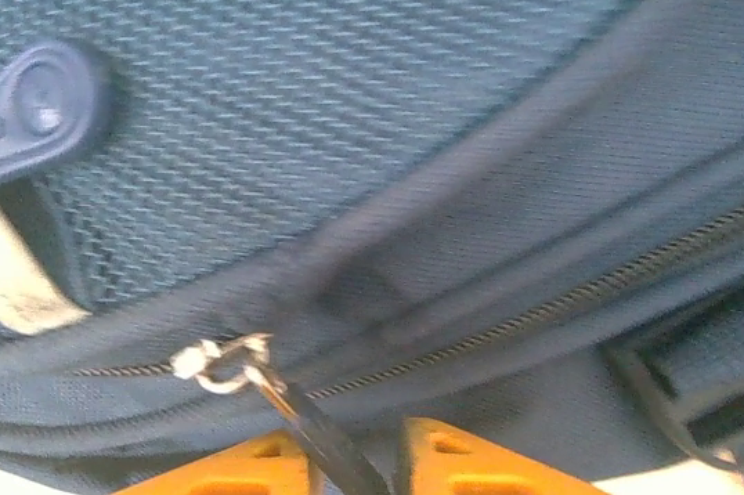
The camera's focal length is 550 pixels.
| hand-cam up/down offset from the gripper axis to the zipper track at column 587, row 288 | 3 cm up |
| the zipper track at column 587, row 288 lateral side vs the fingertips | right |
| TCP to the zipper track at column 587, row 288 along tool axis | 1 cm |
